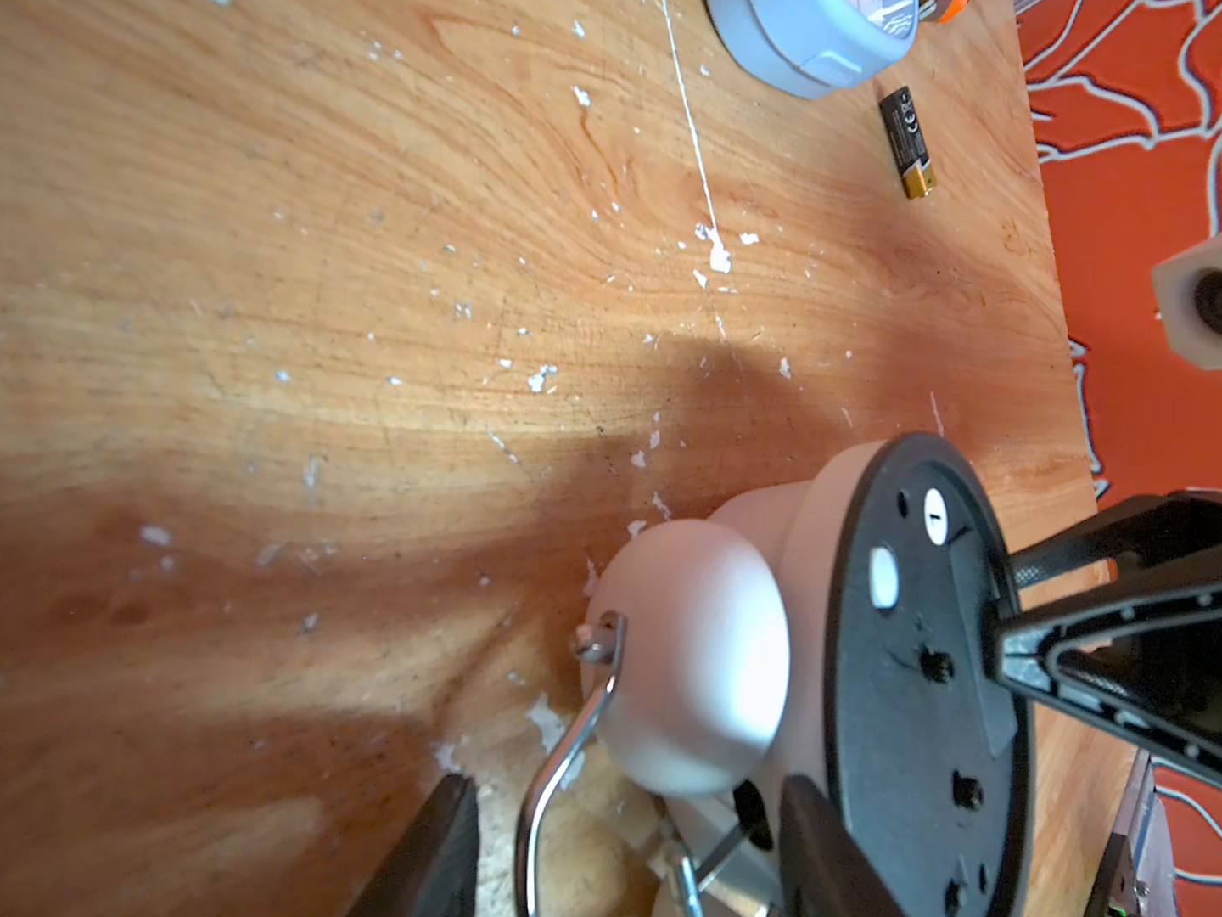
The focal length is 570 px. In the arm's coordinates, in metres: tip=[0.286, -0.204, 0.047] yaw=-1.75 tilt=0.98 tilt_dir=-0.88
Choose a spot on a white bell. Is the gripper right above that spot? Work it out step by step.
White bell: pixel (692, 661)
Spot straight below the gripper: (543, 771)
Offset right in the picture ~ 0.004 m
Offset up in the picture ~ 0.022 m
Picture right, in the arm's axes = (cos(yaw), sin(yaw)) = (cos(-1.75), sin(-1.75)) = (-0.178, -0.984)
Picture up, in the arm's axes = (-sin(yaw), cos(yaw)) = (0.984, -0.178)
Move = offset right * picture right + offset up * picture up = 0.004 * (-0.178, -0.984) + 0.022 * (0.984, -0.178) = (0.021, -0.008) m
Target = tip + move = (0.286, -0.204) + (0.021, -0.008) = (0.307, -0.212) m
Distance to move = sqrt(0.021**2 + (-0.008)**2) = 0.022 m
Lined up (within 0.02 m)? 0.022 >= 0.02, so no
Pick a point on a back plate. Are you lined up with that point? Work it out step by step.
Back plate: pixel (921, 739)
Spot straight below the gripper: (543, 771)
Offset right in the picture ~ 0.052 m
Offset up in the picture ~ 0.007 m
Picture right, in the arm's axes = (cos(yaw), sin(yaw)) = (cos(-1.75), sin(-1.75)) = (-0.178, -0.984)
Picture up, in the arm's axes = (-sin(yaw), cos(yaw)) = (0.984, -0.178)
Move = offset right * picture right + offset up * picture up = 0.052 * (-0.178, -0.984) + 0.007 * (0.984, -0.178) = (-0.002, -0.052) m
Target = tip + move = (0.286, -0.204) + (-0.002, -0.052) = (0.284, -0.256) m
Distance to move = sqrt((-0.002)**2 + (-0.052)**2) = 0.052 m
Lined up (within 0.02 m)? 0.052 >= 0.02, so no
